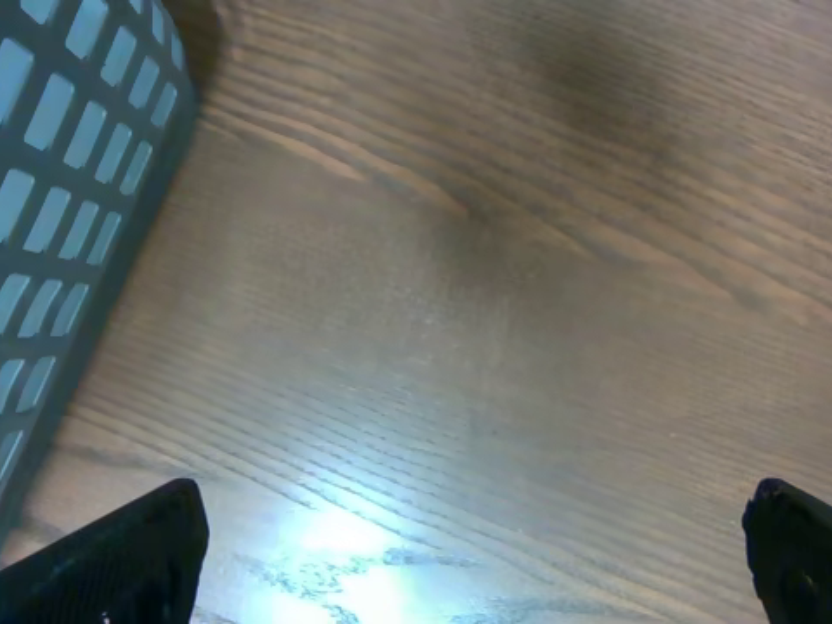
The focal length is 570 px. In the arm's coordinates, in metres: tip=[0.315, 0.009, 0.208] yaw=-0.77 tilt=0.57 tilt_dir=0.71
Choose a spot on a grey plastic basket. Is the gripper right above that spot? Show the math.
Grey plastic basket: pixel (56, 101)
Where the gripper would land: (443, 415)
Offset right in the picture ≈ -0.142 m
Offset up in the picture ≈ 0.117 m
Picture right, in the arm's axes = (cos(yaw), sin(yaw)) = (cos(-0.77), sin(-0.77)) = (0.718, -0.696)
Picture up, in the arm's axes = (-sin(yaw), cos(yaw)) = (0.696, 0.718)
Move = offset right × picture right + offset up × picture up = -0.142 × (0.718, -0.696) + 0.117 × (0.696, 0.718) = (-0.021, 0.183) m
Target = tip + move = (0.315, 0.009) + (-0.021, 0.183) = (0.294, 0.192) m
Distance to move = √((-0.021)² + 0.183²) = 0.184 m
Lined up (within 0.02 m)? 0.184 ≥ 0.02, so no
